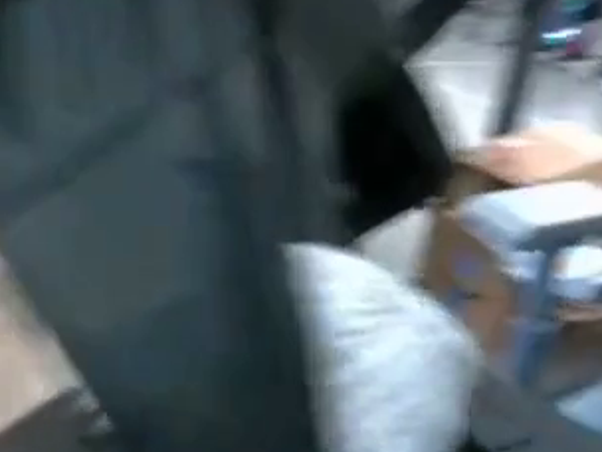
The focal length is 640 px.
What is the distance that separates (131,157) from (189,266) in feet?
0.038

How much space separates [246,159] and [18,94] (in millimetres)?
25

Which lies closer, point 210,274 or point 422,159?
point 210,274

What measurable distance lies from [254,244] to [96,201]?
0.016 metres

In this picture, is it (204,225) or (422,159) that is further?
(422,159)

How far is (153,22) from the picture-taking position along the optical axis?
60 mm

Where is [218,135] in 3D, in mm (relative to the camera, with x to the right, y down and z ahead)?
(-8, -9, 61)

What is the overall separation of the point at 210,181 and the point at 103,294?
15 millimetres

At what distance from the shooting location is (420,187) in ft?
0.509

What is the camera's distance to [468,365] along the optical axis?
0.080 meters

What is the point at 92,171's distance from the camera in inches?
2.31

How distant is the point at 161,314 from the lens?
0.059 metres

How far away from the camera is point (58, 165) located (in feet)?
0.193

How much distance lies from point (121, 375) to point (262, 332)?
0.046 ft

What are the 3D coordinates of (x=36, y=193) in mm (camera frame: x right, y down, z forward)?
(-26, -3, 59)

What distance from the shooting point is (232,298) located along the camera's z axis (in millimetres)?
60

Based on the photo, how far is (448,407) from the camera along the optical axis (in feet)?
0.235

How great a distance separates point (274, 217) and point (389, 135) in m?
0.092

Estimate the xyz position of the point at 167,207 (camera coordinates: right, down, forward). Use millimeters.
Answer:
(-13, -2, 59)

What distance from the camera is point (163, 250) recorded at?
59 mm
